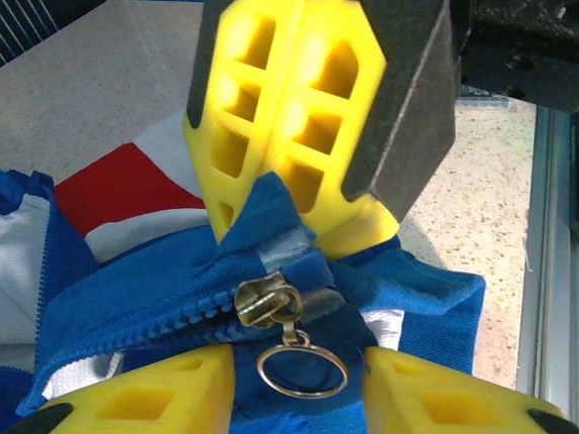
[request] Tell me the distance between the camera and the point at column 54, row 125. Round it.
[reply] It's roughly 18 inches from the lens.
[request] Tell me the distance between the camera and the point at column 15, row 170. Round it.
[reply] 16 inches.
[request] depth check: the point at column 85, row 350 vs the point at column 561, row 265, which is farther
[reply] The point at column 561, row 265, I'd say.
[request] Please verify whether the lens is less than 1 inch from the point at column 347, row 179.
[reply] no
